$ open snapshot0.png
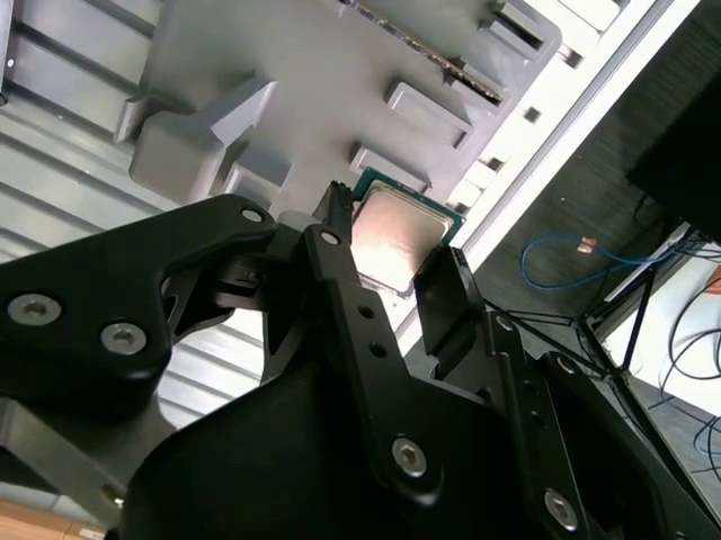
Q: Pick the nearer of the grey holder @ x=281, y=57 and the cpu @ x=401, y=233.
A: The cpu.
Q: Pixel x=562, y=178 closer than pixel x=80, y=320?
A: No.
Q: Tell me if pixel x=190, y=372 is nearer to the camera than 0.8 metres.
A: Yes.
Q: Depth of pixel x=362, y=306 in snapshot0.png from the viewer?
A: 0.089 metres.
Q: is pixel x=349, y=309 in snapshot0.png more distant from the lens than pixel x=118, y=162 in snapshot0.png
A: No.
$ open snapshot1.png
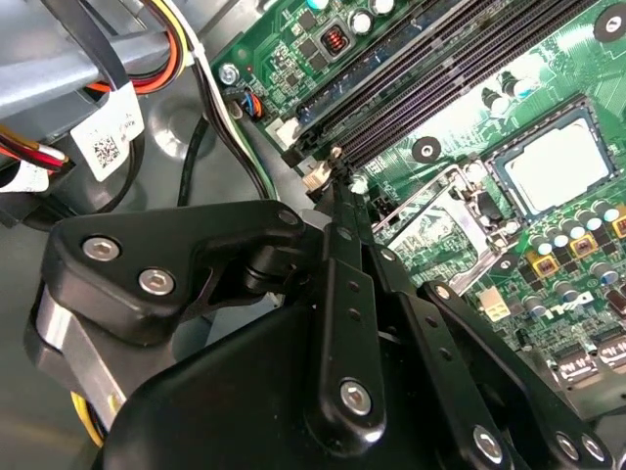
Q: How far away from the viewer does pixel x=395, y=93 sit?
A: 0.150 metres.
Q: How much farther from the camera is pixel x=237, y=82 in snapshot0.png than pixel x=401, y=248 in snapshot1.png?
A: 0.096 metres.
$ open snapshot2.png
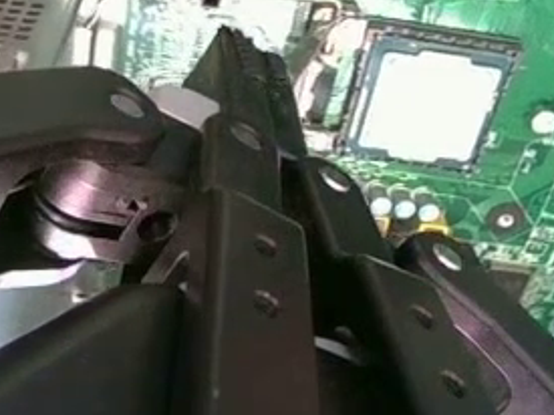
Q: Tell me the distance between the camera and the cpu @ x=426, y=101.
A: 0.227 metres.
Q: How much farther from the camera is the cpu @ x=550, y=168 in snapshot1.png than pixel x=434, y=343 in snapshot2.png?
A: 0.063 metres.
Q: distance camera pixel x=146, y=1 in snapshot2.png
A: 0.211 metres.
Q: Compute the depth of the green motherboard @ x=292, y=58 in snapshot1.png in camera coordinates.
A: 0.146 metres.
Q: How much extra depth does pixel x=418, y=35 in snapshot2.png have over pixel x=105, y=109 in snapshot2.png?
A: 0.113 metres.
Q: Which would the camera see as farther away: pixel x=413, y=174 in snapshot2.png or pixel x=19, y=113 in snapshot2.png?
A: Pixel x=413, y=174 in snapshot2.png.
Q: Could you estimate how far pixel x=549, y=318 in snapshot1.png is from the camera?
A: 0.211 metres.
